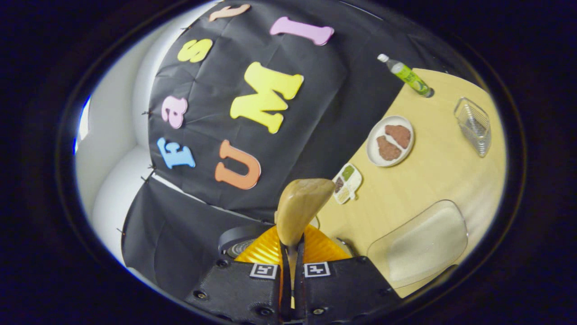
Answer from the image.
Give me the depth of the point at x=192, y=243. 93.6 cm
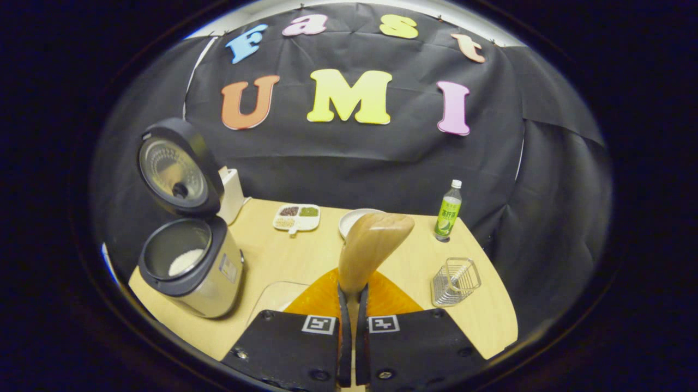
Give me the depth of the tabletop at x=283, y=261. 40.7 cm
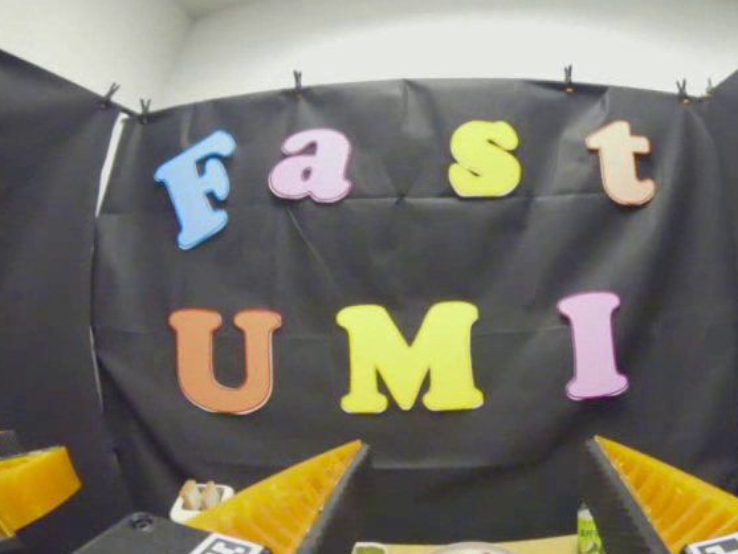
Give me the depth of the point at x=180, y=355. 103.7 cm
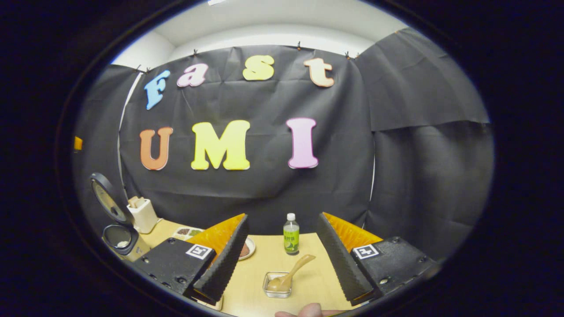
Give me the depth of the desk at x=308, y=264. 38.4 cm
